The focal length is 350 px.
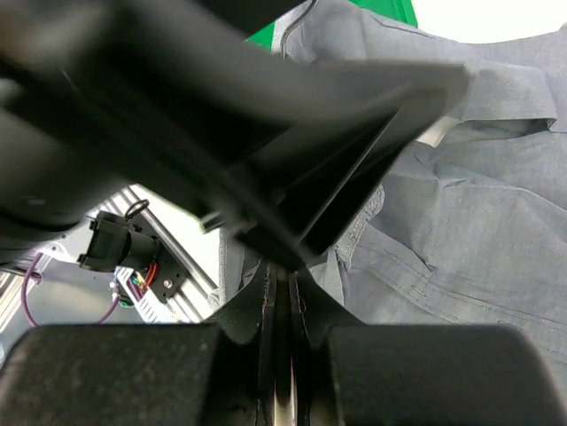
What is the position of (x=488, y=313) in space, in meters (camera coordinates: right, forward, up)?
(0.188, 0.321, -0.090)

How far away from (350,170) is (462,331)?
6.8cm

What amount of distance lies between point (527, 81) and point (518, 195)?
0.12 metres

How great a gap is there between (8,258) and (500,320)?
0.36 metres

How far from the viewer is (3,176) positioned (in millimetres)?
83

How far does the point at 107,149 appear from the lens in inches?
2.90

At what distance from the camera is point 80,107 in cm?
6.4

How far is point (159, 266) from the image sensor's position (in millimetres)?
594

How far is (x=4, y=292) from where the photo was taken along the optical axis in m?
0.82

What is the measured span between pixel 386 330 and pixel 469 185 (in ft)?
1.18

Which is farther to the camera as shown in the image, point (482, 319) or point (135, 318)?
point (135, 318)

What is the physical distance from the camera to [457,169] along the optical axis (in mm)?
377

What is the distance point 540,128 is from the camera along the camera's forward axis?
0.35 meters

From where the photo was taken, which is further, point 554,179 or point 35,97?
point 554,179

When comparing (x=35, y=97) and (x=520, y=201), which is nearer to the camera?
(x=35, y=97)

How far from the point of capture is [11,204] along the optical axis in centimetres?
8.8

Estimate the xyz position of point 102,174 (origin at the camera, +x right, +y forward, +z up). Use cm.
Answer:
(-4.8, 9.0, 1.1)
